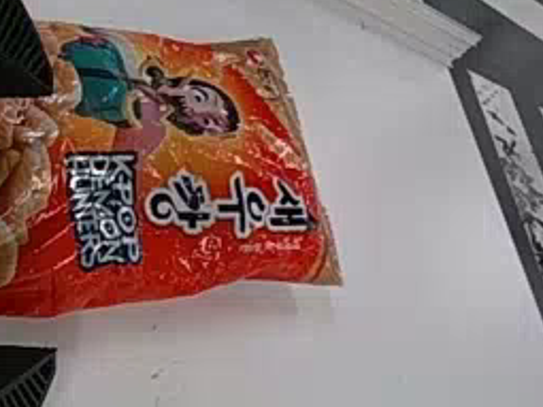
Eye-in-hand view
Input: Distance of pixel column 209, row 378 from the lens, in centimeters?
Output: 23.4 centimeters
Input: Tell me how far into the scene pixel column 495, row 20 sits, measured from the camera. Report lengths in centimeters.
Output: 330.7 centimeters
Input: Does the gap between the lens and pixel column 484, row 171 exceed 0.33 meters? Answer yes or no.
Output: yes
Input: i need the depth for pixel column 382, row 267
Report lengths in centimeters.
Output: 35.2 centimeters
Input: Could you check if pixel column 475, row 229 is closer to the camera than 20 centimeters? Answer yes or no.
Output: no
